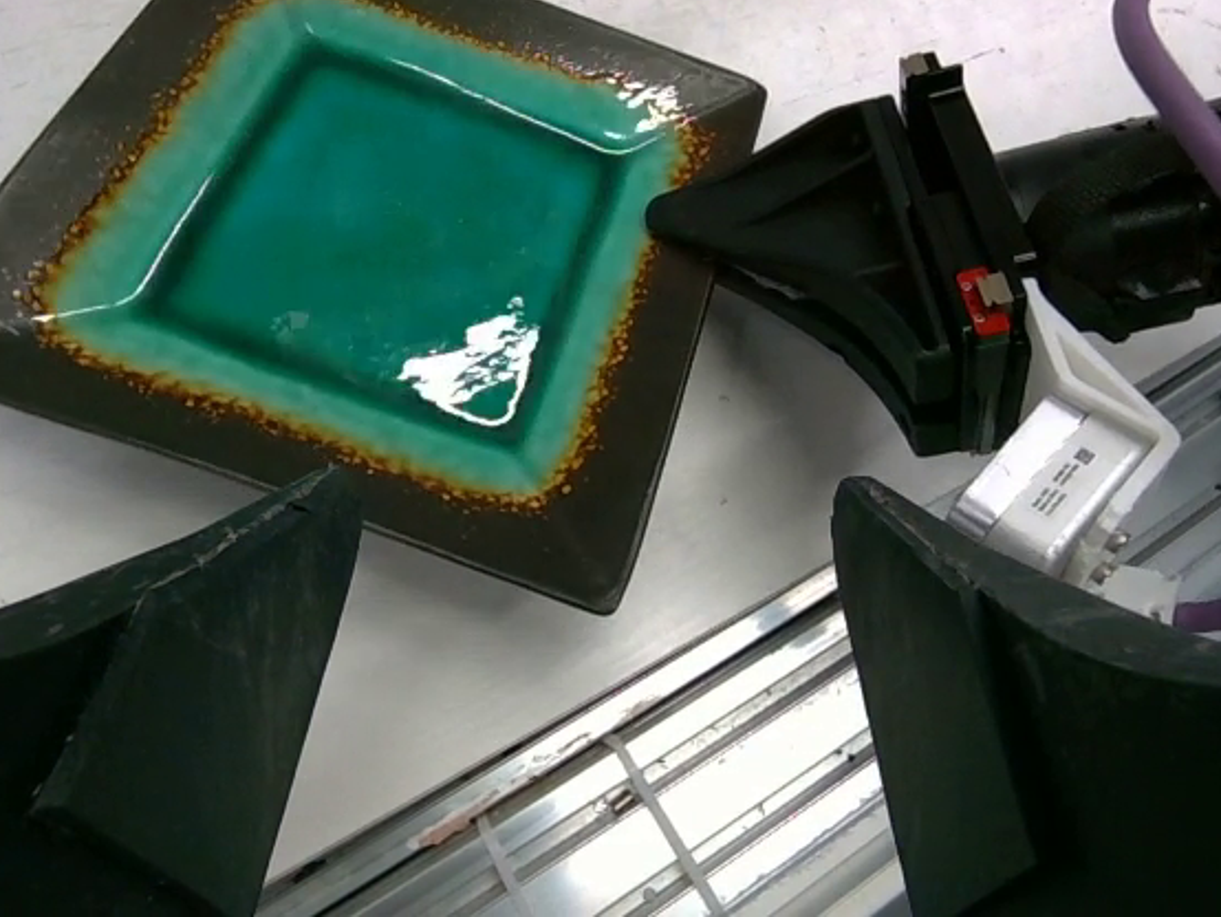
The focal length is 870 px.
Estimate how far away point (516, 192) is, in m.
0.30
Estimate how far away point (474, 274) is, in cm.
29.1
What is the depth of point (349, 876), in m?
0.26
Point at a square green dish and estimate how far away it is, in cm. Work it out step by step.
Position in the image: (327, 221)
Edges: (51, 123), (692, 348)
Size in the image = sqrt((692 - 51)**2 + (348 - 123)**2) = 679 px
Real size ~ 21.6 cm
Depth = focal length * real size / size in the image = 870 * 21.6 / 679 = 27.7 cm
